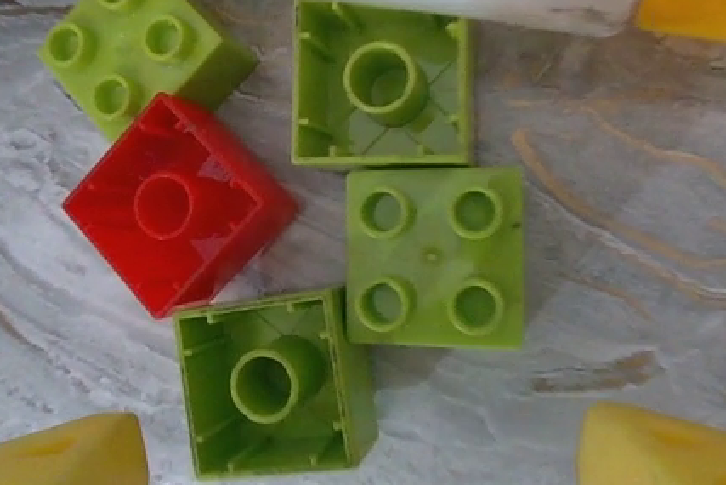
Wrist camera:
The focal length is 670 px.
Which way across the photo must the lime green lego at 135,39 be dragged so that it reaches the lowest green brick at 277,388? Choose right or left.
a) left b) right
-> b
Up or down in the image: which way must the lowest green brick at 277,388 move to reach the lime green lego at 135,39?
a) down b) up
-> b
